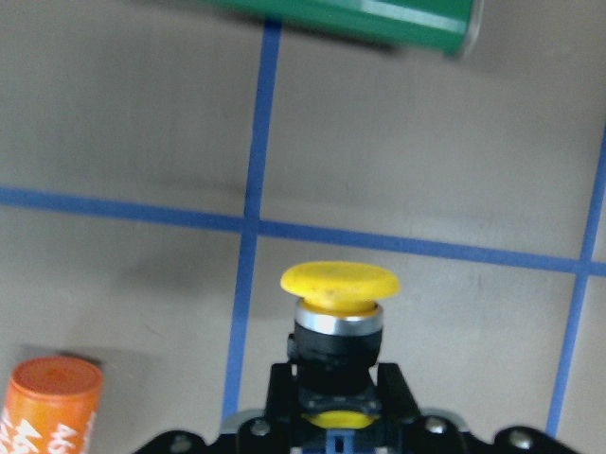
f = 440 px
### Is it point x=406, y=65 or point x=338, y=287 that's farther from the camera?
point x=406, y=65

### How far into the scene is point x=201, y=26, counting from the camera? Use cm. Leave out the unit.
24.8

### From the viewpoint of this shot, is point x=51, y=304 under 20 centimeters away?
nope

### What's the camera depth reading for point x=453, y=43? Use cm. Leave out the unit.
20.6

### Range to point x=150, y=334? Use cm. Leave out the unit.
26.4

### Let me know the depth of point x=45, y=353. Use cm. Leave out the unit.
25.4

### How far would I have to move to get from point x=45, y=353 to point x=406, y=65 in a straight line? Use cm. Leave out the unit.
27.6

